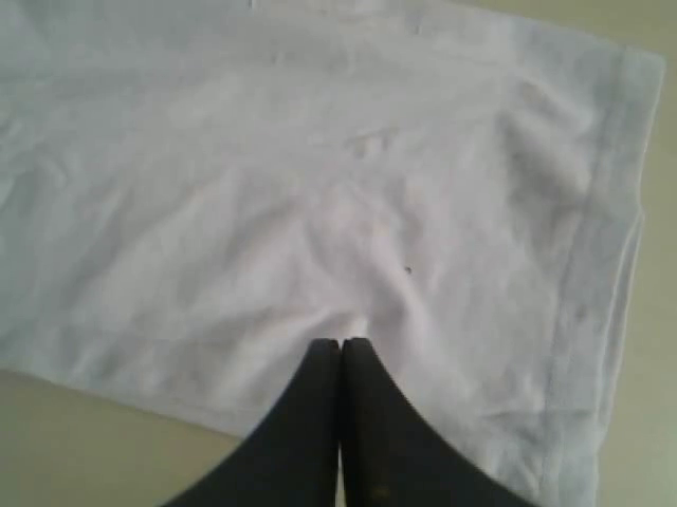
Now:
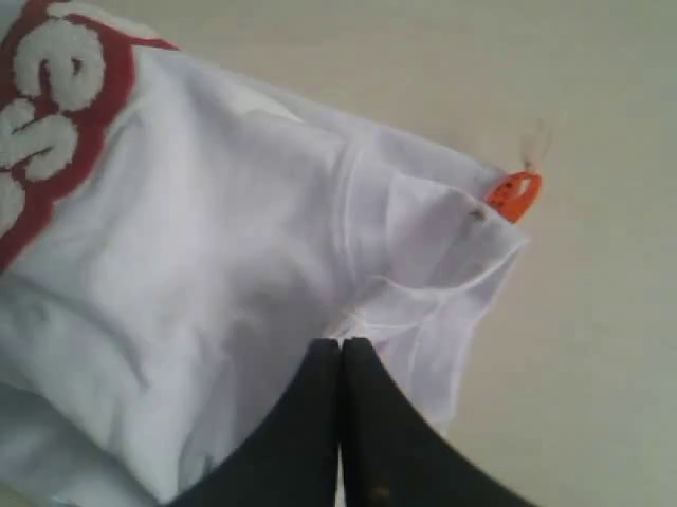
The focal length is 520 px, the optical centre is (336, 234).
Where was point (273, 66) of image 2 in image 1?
out of view
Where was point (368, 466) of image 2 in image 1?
on the gripper
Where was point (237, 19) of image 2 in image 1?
out of view
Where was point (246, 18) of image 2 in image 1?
out of view
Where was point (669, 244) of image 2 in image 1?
out of view
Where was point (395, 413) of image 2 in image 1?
on the gripper
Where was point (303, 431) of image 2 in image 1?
on the gripper
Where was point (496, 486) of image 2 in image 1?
on the gripper
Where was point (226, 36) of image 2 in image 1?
out of view
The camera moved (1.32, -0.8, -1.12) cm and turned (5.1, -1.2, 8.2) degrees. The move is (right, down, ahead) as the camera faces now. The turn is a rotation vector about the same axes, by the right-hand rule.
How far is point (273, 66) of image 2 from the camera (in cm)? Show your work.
Same point in image 1: out of view, so can't triangulate
Estimated depth ≈ 28.7 cm
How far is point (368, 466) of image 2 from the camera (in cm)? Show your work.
Same point in image 1: it moves with the camera, so can't triangulate
Estimated depth ≈ 7.0 cm
